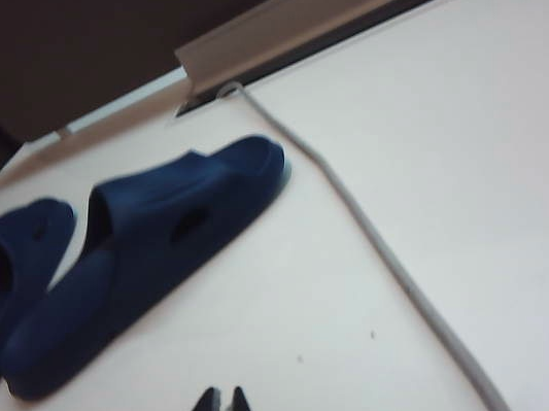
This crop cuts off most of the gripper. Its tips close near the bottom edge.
To grab the long slipper at (150, 269), do I steer left or right? Tell me briefly. I'm going with left.
Would a 5 in advance of the TCP along its approach vector fall short of the long slipper at (150, 269)? yep
